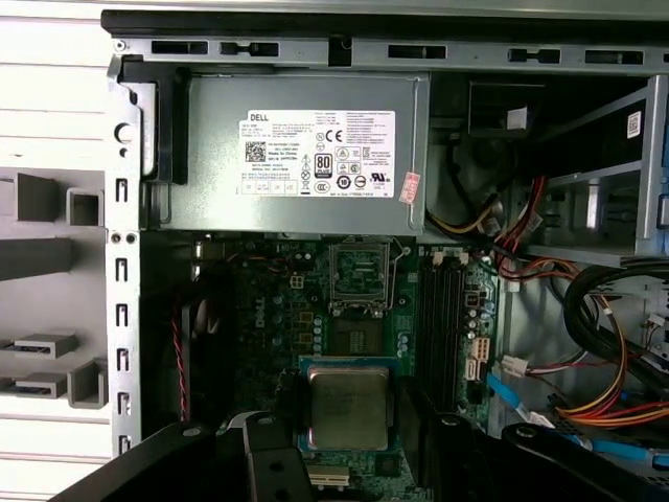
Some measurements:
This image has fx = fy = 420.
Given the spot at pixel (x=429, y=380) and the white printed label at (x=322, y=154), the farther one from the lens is the spot at pixel (x=429, y=380).
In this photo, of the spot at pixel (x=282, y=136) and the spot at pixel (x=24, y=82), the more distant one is the spot at pixel (x=24, y=82).
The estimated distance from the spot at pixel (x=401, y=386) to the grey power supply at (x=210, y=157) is 143 millimetres.
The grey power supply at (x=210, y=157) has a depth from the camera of 208 millimetres.
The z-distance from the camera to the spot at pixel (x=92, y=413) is 382 millimetres.
